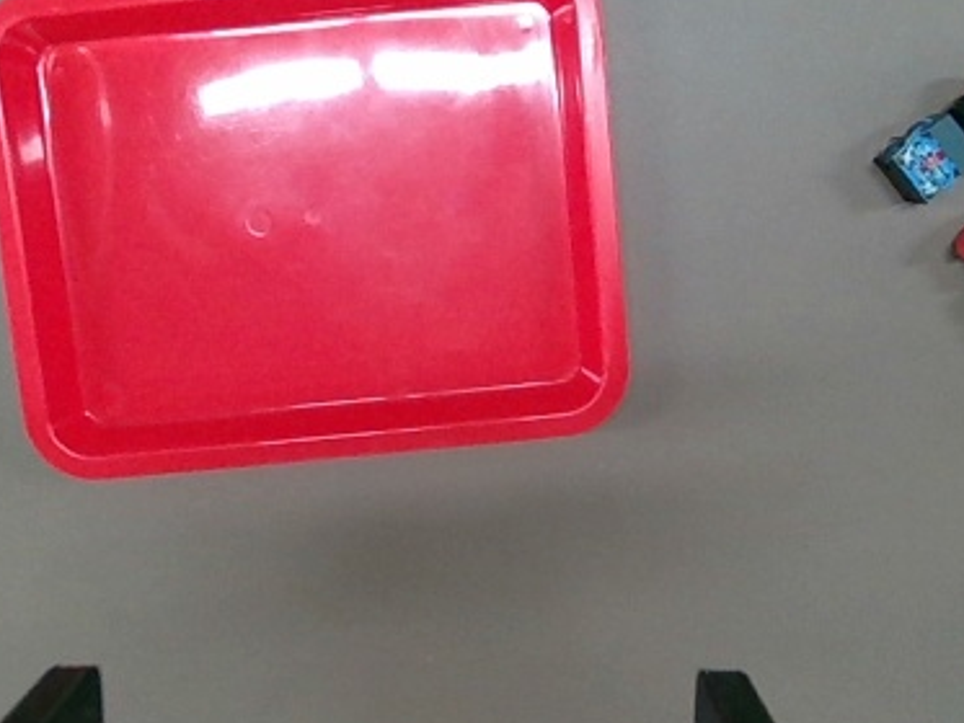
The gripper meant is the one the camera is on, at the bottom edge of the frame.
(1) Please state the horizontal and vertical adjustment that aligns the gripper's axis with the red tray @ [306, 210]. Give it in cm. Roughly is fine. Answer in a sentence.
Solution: Relative to where the gripper currently aims, the red tray lies 8 centimetres to the left and 8 centimetres up.
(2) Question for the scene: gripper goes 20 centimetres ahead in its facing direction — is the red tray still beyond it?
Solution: Yes.
